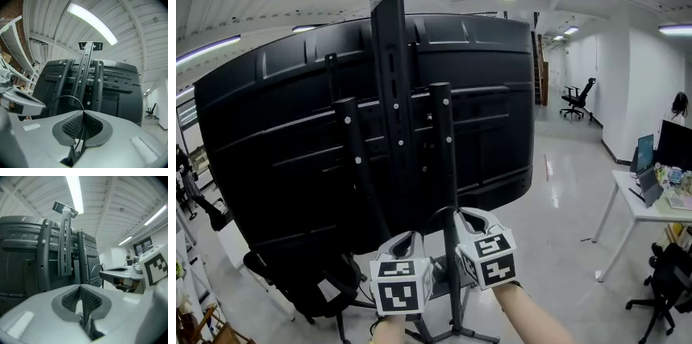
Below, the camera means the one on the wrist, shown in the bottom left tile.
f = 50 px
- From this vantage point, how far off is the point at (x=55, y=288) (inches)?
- 8.7 inches
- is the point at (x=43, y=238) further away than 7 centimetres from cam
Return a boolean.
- true
